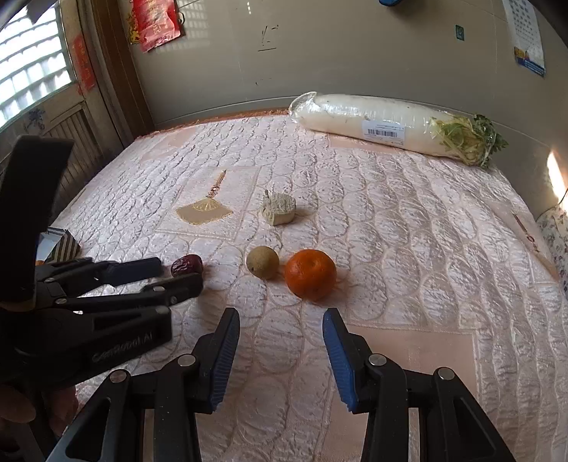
Query: What distance separates point 277,420 from the camera (millimetres)?
Result: 101 mm
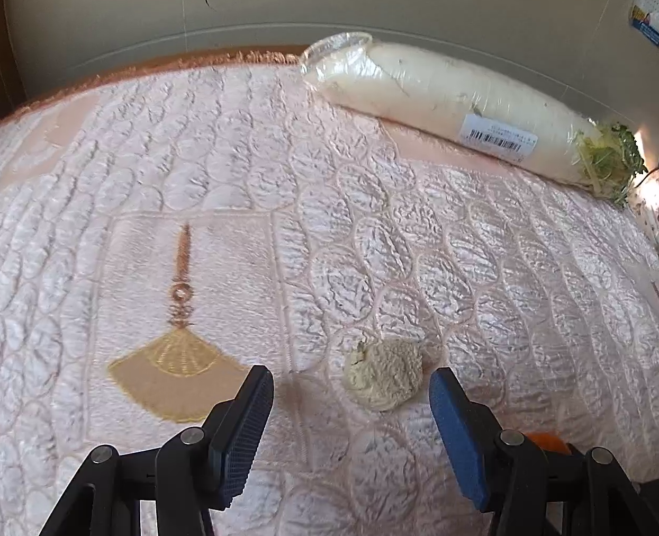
Query: What distance separates point 238,368 from the camera (millimetres)?
Result: 133 mm
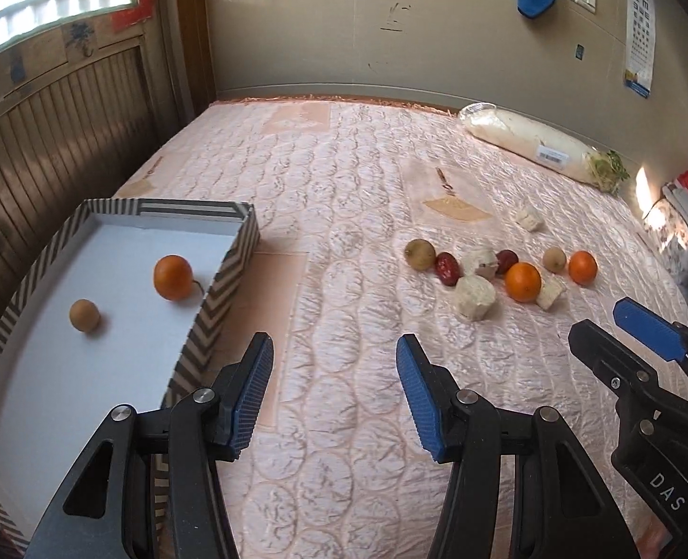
Query: What distance separates point 295,352 from the camera (millimetres)?
Result: 178 mm
